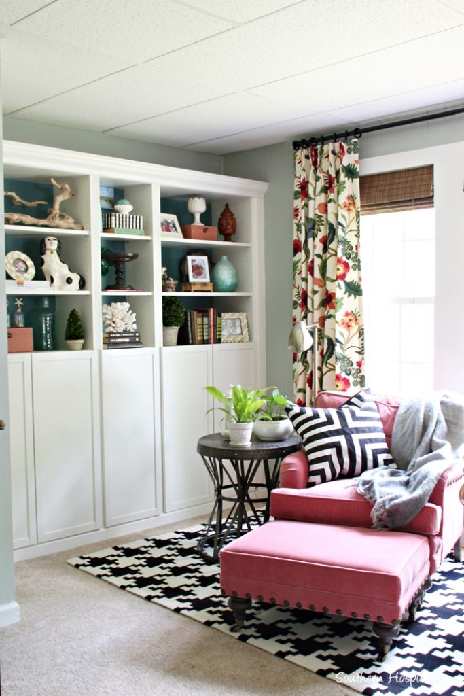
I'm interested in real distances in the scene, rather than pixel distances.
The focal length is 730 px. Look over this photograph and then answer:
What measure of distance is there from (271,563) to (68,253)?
2429 mm

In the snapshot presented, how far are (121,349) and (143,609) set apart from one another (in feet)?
5.37

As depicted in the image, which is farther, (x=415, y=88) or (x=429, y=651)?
(x=415, y=88)

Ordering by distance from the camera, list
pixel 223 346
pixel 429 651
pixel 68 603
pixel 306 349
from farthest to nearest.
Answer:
pixel 223 346 → pixel 306 349 → pixel 68 603 → pixel 429 651

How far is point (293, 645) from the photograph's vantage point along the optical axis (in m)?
2.88

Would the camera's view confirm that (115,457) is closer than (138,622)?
No

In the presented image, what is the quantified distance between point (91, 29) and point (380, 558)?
2.34m

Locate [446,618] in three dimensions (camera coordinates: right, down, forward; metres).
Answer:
(0.90, 1.14, 3.09)

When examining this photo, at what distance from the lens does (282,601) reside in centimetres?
284

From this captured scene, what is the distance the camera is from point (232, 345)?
5031 millimetres

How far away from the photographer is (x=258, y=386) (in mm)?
5215

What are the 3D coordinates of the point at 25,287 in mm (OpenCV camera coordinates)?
(-1137, -331, 4043)

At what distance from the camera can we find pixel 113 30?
2922 millimetres

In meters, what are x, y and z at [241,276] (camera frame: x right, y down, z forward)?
(0.07, -0.51, 5.26)

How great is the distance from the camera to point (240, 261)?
207 inches

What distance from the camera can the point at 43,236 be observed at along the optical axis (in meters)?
4.35

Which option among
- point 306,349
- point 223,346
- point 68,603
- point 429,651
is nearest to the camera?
point 429,651

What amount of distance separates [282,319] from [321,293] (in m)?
0.48

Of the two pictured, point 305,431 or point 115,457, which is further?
point 115,457

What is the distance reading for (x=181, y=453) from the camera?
4750 mm

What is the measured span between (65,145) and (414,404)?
2570 mm

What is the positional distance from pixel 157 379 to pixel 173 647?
1968 millimetres

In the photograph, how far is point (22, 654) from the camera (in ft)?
9.44
